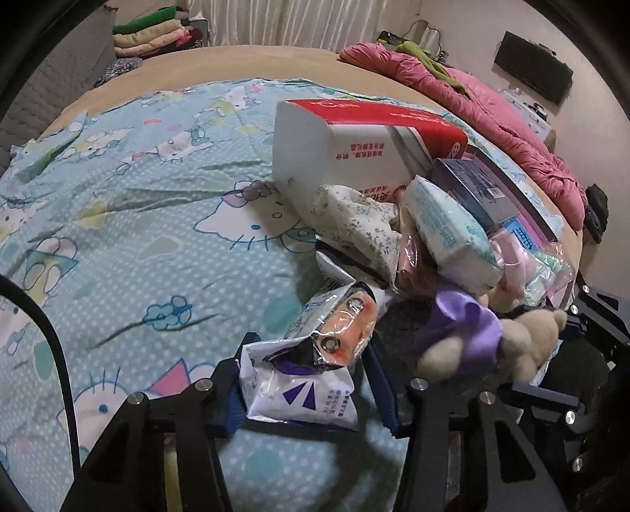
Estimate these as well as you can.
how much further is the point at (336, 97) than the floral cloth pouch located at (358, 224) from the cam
10.8 inches
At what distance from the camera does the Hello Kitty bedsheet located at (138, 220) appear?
6.0 inches
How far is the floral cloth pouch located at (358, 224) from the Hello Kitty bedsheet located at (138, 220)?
6.5 inches
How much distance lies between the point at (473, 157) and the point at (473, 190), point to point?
13.0 inches
